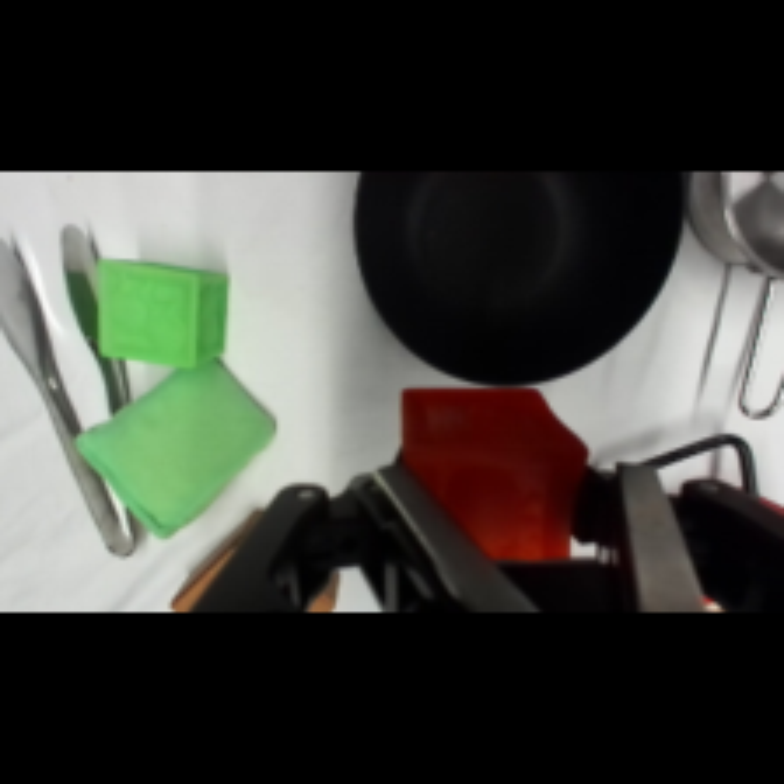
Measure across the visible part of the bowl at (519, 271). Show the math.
Real size: about 17.2 cm
Opposite edges: (365, 278), (663, 278)
Size in pixels = 663 - 365 = 298 px
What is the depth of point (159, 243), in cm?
28.6
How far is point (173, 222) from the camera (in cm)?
28.3
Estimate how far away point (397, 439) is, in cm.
32.3
